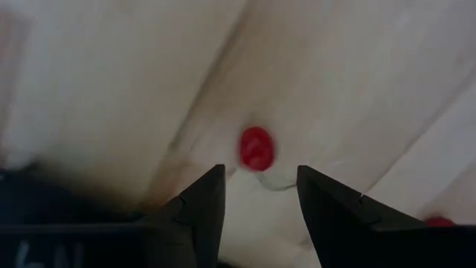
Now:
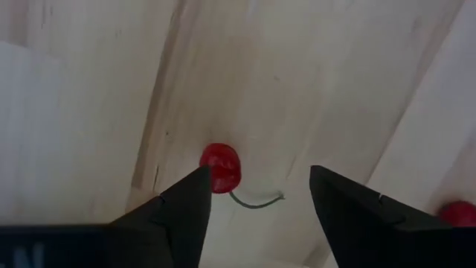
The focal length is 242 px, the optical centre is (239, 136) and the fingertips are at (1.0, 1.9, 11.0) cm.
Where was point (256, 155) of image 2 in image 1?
[289, 144]
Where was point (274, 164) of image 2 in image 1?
[302, 155]
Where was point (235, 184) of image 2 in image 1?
[267, 166]
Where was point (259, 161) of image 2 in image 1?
[290, 149]
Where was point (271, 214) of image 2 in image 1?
[287, 198]
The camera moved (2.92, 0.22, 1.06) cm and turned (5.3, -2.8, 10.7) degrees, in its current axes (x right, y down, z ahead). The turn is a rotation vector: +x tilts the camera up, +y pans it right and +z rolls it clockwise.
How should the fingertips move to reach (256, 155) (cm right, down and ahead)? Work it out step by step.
In image 1: (289, 144)
Lens distortion: small
Without the rotation = (289, 144) rotated by (-5.3, 2.8, -10.7) degrees = (304, 156)
Disparity in x = 304 - 256 = 48 px
Pixels from centre = 304 - 239 = 65 px
Depth = (focal length · move right - pixels from centre · move ahead) / disparity = (242 · 2.92 - 65 · 1.06) / 48 = (706.64 - 68.9) / 48 = 637.74 / 48 = 13.3 cm
Right of the camera = (x - centre x) · depth / focal length = (256 - 239) · 13.3 / 242 = 0.9 cm
Down from the camera = (y - centre y) · depth / focal length = (155 - 136) · 13.3 / 242 = 1.0 cm
From the fingertips = (right, down, depth) - fingertips = (0.9, 1.0, 13.3) - (1.0, 1.9, 11.0) = (-0.1, -0.9, 2.3) cm
Is that point where the fingertips would close? no
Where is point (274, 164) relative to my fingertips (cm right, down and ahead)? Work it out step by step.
In image 1: (302, 155)
Lens distortion: small
Without the rotation = (302, 155) rotated by (-5.3, 2.8, -10.7) degrees = (320, 165)
Disparity in x = 320 - 274 = 46 px
Pixels from centre = 320 - 239 = 81 px
Depth = (focal length · move right - pixels from centre · move ahead) / disparity = (242 · 2.92 - 81 · 1.06) / 46 = (706.64 - 85.86) / 46 = 620.78 / 46 = 13.5 cm
Right of the camera = (x - centre x) · depth / focal length = (274 - 239) · 13.5 / 242 = 2.0 cm
Down from the camera = (y - centre y) · depth / focal length = (164 - 136) · 13.5 / 242 = 1.6 cm
From the fingertips = (right, down, depth) - fingertips = (2.0, 1.6, 13.5) - (1.0, 1.9, 11.0) = (1.0, -0.3, 2.5) cm
Is that point where the fingertips would close? no
